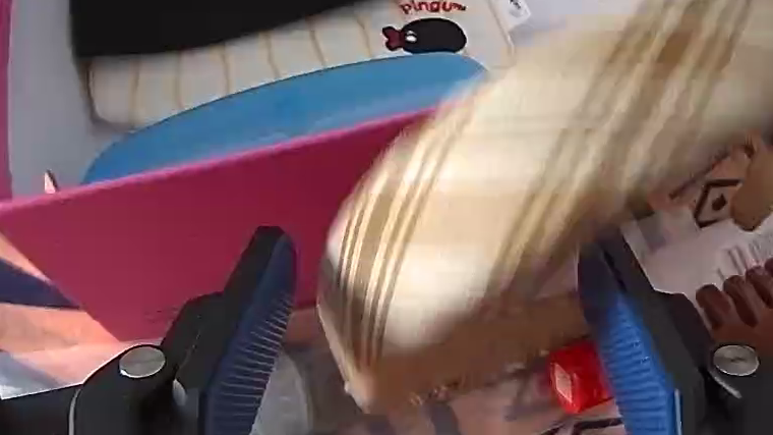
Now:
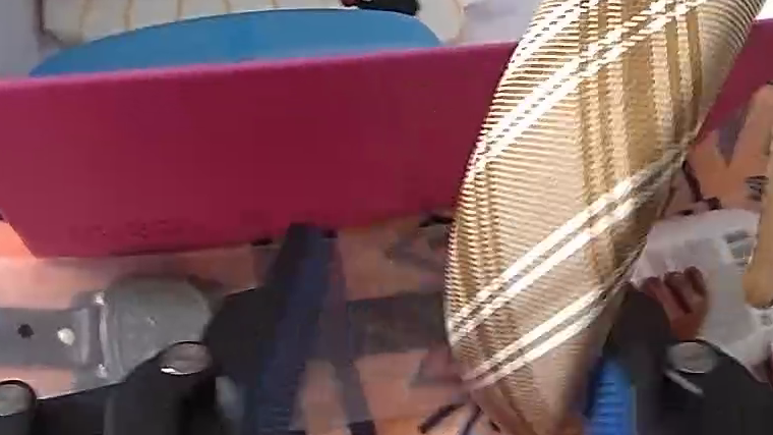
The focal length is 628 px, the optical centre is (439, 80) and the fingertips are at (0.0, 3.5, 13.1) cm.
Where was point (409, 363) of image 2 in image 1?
[503, 395]
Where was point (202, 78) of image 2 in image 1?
[261, 158]
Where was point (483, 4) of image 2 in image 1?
[528, 25]
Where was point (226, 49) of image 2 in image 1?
[279, 118]
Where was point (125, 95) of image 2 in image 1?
[185, 187]
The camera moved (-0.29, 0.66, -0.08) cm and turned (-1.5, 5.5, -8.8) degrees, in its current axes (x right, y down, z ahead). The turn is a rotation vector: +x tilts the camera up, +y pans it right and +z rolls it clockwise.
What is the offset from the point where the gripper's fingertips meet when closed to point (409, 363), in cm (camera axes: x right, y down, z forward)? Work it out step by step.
In image 1: (503, 395)
Lens distortion: too large to triangulate
Depth ≈ 19.8 cm
Right of the camera ≈ -1.0 cm
Down from the camera ≈ 9.6 cm
From the fingertips = (right, down, depth) - fingertips = (-1.0, 9.6, 19.8) - (0.0, 3.5, 13.1) = (-1.0, 6.1, 6.7) cm
Between the fingers? no
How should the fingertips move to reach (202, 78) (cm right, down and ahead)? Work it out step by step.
In image 1: (261, 158)
Lens distortion: small
Without the rotation = (261, 158) rotated by (1.5, -5.5, 8.8) degrees = (186, 110)
Shift in y = 110 - 78 = 32 px
Pixels from centre = 110 - 80 = 30 px
Depth = (focal length × move down - pixels from centre × move ahead) / shift = (628 × 0.66 - 30 × (-0.08)) / 32 = (414.48 - (-2.4)) / 32 = 416.88 / 32 = 13.0 cm
Right of the camera ≈ -5.2 cm
Down from the camera ≈ 0.0 cm
From the fingertips = (right, down, depth) - fingertips = (-5.2, 0.0, 13.0) - (0.0, 3.5, 13.1) = (-5.2, -3.5, -0.1) cm
Between the fingers? no
